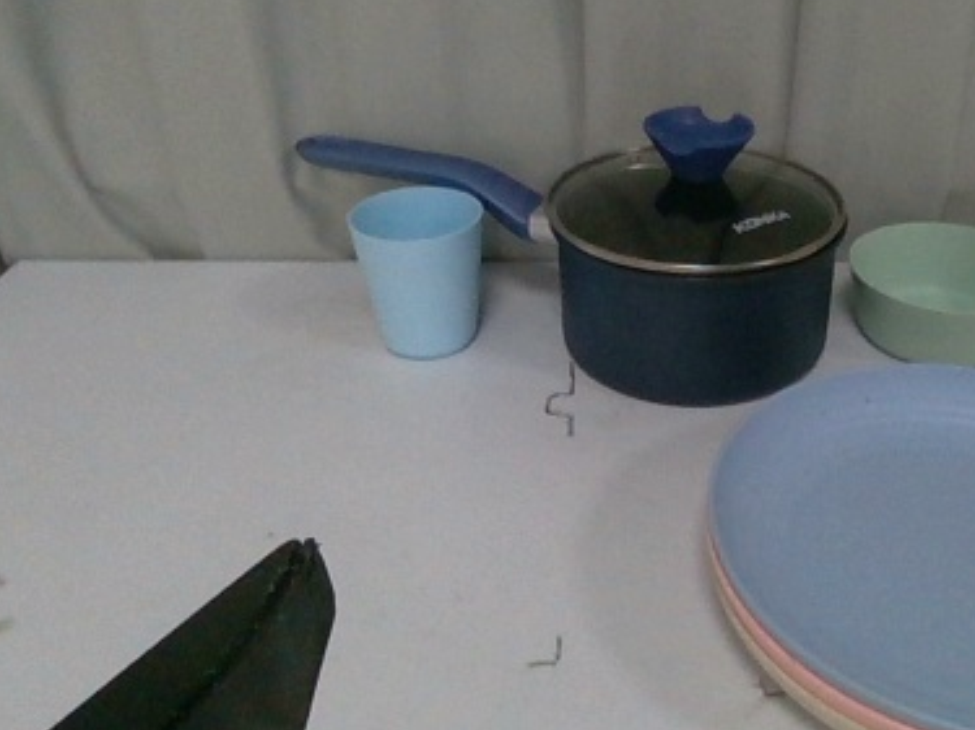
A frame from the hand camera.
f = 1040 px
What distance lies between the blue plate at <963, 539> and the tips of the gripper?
Roughly 39.6 centimeters
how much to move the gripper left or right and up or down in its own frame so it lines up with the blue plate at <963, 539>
Right by 13.8 centimeters and down by 24.4 centimeters
